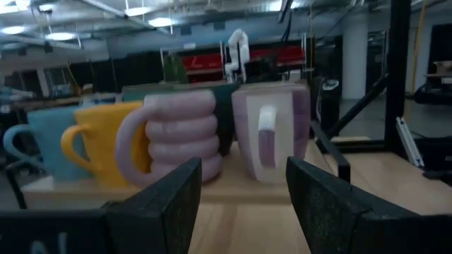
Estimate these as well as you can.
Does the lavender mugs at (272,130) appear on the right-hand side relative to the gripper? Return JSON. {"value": true}
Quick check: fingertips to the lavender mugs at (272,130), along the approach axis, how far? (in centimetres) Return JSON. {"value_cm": 9.2}
